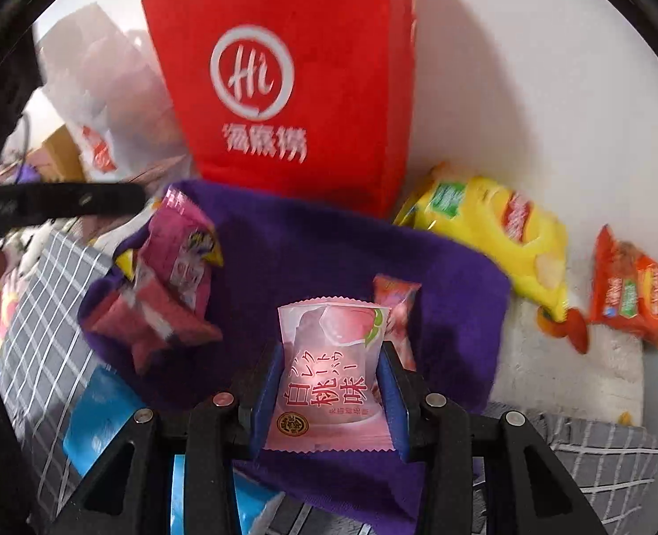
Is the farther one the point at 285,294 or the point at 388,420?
the point at 285,294

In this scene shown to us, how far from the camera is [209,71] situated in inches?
6.91

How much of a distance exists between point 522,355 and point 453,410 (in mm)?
171

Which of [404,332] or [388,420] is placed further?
[404,332]

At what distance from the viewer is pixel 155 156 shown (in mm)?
271

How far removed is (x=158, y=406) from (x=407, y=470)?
0.535 feet

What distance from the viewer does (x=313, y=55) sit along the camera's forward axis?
0.14 metres

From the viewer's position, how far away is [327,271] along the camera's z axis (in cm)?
23.5

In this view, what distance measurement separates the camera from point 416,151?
0.916ft

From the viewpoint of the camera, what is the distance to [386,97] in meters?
0.14

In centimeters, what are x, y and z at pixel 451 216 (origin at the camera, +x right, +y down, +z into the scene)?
(10.5, -4.4, 21.6)

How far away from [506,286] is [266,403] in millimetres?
185

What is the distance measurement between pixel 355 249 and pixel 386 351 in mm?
145

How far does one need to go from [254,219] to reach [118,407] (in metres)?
0.21

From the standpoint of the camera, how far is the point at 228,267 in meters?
0.24

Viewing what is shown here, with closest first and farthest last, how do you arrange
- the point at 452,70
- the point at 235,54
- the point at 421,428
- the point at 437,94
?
the point at 421,428
the point at 235,54
the point at 452,70
the point at 437,94

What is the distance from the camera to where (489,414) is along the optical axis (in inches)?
5.90

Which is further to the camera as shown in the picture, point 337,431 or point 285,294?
point 285,294

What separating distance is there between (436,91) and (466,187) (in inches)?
4.08

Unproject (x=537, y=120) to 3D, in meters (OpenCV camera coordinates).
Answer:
(0.209, -0.150, 0.184)

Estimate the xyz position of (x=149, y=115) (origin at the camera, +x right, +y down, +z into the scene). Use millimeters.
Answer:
(-213, -184, 236)

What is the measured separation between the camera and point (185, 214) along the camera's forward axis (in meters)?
0.21

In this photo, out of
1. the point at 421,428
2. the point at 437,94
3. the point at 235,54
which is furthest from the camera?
the point at 437,94
